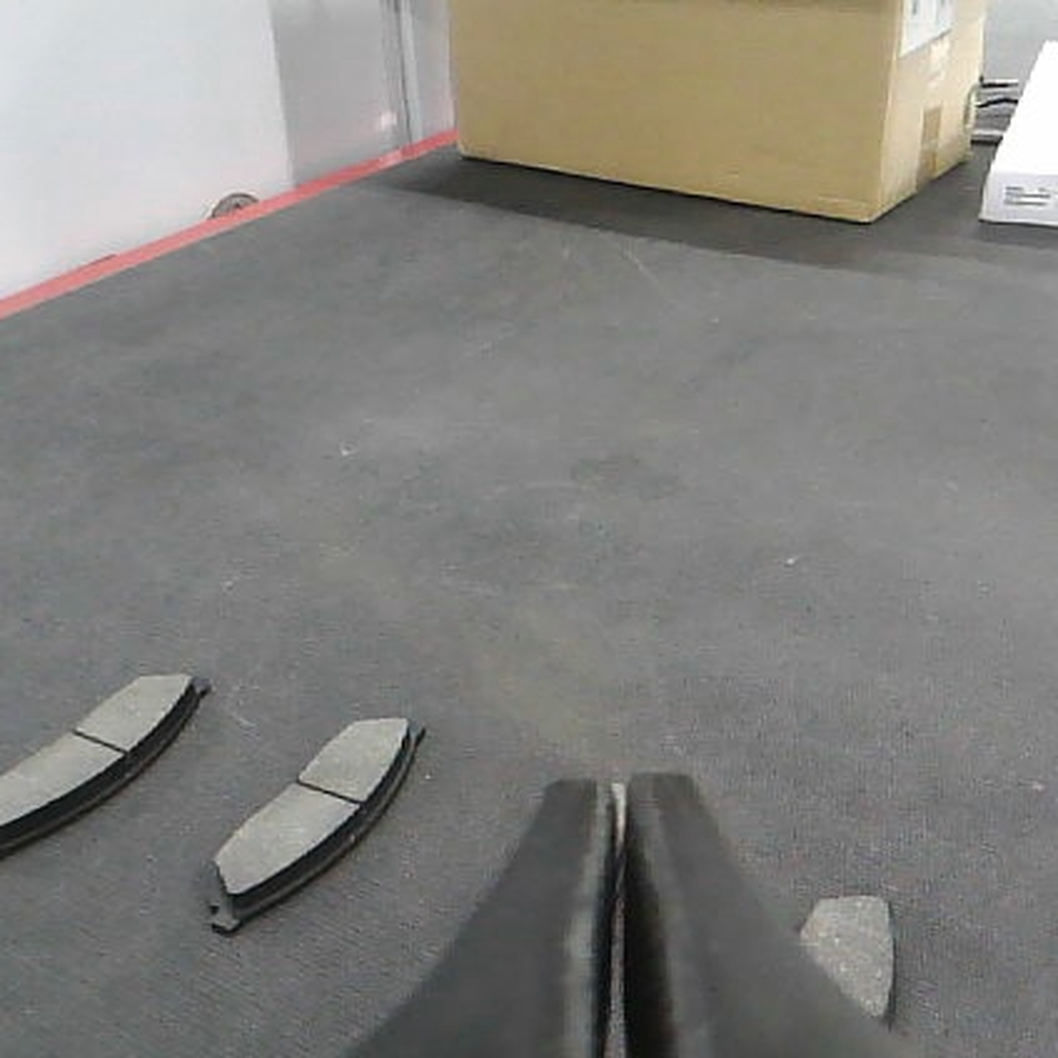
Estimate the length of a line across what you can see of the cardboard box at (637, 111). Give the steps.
Physical size ≈ 49.9 cm
Opposite edges: (457, 111), (971, 111)
Apparent size = 971 − 457 = 514 px
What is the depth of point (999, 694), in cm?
53.2
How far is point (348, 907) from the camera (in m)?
0.440
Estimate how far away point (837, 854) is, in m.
0.455
